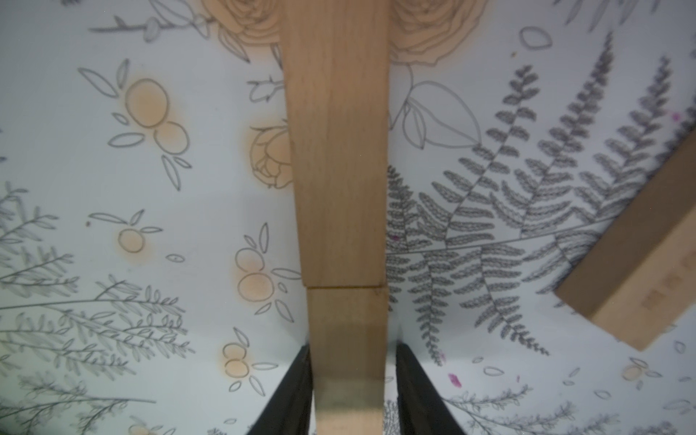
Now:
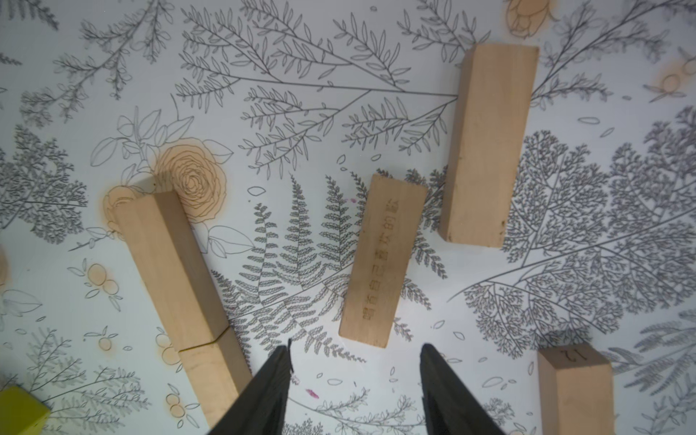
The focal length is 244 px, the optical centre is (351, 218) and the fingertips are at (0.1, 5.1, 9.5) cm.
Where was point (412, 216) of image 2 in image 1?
out of view
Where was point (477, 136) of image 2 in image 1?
out of view
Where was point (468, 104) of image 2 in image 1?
out of view
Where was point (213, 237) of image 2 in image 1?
[415, 102]
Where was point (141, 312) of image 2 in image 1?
[222, 202]
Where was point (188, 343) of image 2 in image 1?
[333, 279]
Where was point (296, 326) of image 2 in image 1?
[481, 288]
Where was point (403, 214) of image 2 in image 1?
out of view
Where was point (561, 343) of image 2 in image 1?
out of view
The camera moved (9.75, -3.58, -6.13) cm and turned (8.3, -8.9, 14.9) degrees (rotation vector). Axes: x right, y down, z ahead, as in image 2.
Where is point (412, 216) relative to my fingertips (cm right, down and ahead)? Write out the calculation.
Same point in image 1: out of view, so can't triangulate
Estimated depth ≈ 11.0 cm
Right of the camera = (x - centre x) × depth / focal length = (412 - 351) × 11.0 / 244 = 2.8 cm
Down from the camera = (y - centre y) × depth / focal length = (216 - 218) × 11.0 / 244 = -0.1 cm
Offset = (right, down, depth) - fingertips = (2.8, -0.1, 11.0) - (0.1, 5.1, 9.5) = (2.7, -5.2, 1.5) cm
Would the fingertips close on that exact spot? no
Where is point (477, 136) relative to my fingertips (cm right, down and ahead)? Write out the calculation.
Same point in image 1: out of view, so can't triangulate
Estimated depth ≈ 10.3 cm
Right of the camera ≈ 5.3 cm
Down from the camera ≈ -3.2 cm
Offset = (right, down, depth) - fingertips = (5.3, -3.2, 10.3) - (0.1, 5.1, 9.5) = (5.2, -8.3, 0.8) cm
Would the fingertips close on that exact spot? no
